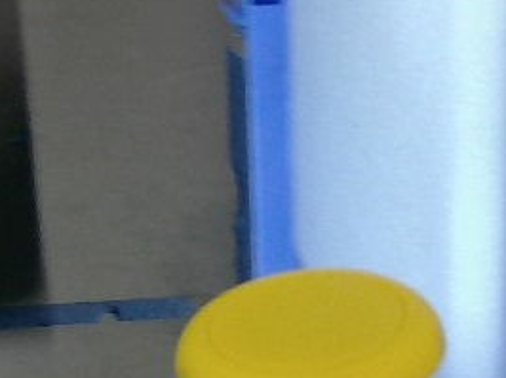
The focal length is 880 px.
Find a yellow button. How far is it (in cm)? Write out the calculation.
Pixel: (312, 354)
Endpoints: (177, 354), (442, 354)
Size in the image = 442 - 177 = 265 px
True size ≈ 4.4 cm
Distance from the camera = focal length * true size / size in the image = 880 * 4.4 / 265 = 14.6 cm
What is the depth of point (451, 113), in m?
0.354
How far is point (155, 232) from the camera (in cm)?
38.5
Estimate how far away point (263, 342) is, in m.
0.145
